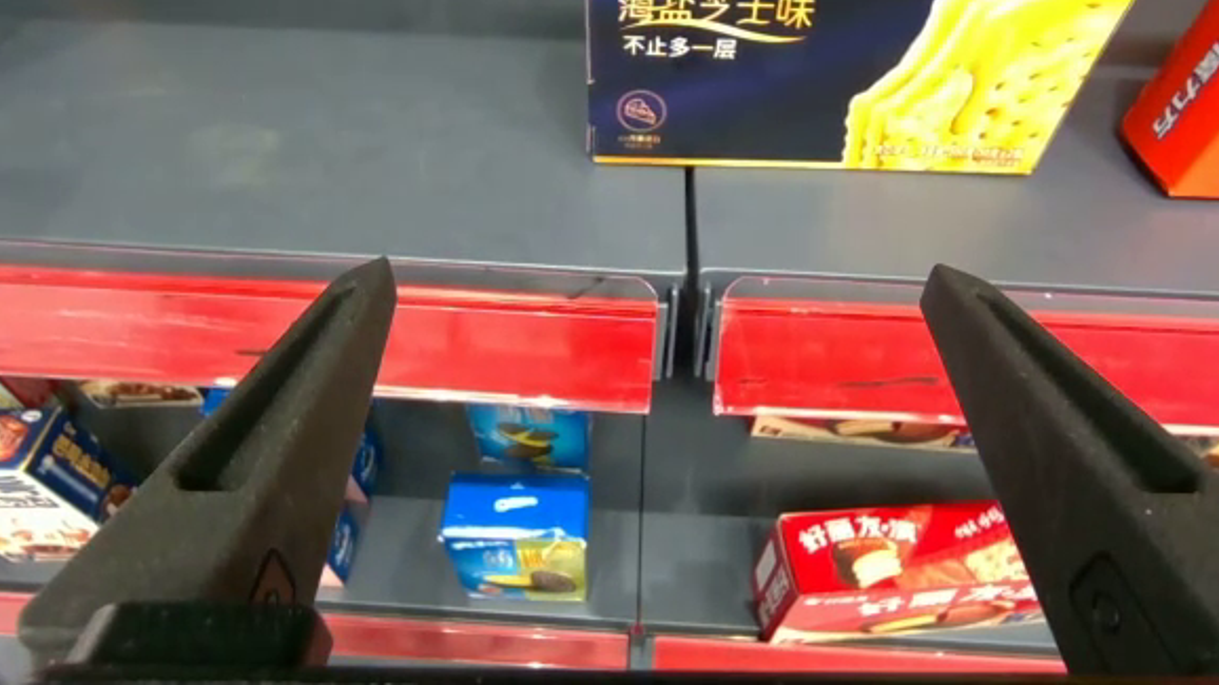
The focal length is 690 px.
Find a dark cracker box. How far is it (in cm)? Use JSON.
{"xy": [869, 43], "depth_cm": 21.5}
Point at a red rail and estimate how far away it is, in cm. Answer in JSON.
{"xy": [471, 338], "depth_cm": 22.1}
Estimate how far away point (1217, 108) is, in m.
0.223
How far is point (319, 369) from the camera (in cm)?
9.3
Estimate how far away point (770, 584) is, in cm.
50.0
